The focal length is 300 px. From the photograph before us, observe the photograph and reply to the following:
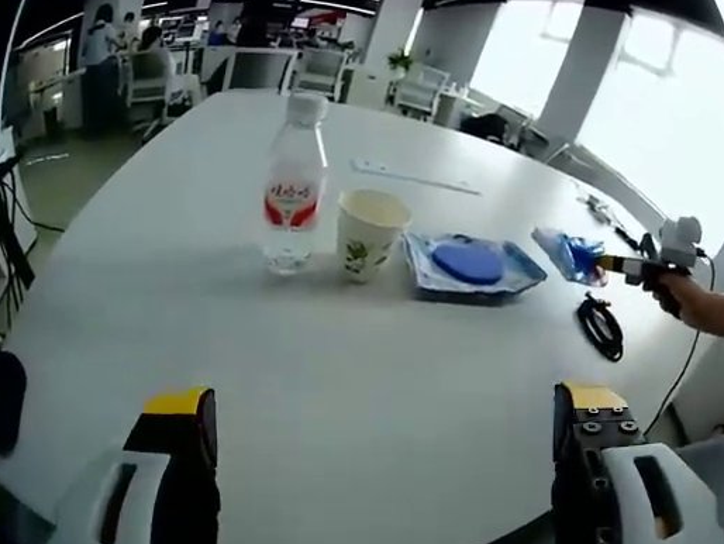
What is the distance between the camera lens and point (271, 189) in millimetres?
236

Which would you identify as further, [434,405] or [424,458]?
[434,405]

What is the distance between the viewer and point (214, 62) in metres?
3.459

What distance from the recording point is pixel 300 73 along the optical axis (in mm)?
2478

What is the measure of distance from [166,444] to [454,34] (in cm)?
589.1

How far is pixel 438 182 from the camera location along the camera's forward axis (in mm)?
590

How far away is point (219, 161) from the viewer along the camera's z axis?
1.499 ft

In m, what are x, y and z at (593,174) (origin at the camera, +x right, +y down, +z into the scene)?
(1.966, -0.826, 1.875)

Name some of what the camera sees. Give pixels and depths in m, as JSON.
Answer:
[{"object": "white table", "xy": [361, 368], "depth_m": 0.246}]

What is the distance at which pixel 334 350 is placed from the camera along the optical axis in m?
0.254

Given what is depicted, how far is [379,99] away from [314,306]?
3.157 m

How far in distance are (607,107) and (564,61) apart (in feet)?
2.764

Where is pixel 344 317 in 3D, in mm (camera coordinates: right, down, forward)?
(-17, 44, 283)

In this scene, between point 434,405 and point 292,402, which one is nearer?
point 292,402

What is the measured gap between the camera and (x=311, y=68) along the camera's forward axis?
2463mm

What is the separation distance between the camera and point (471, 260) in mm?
381

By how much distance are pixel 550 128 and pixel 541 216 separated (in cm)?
274.1

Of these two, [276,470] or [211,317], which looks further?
[211,317]
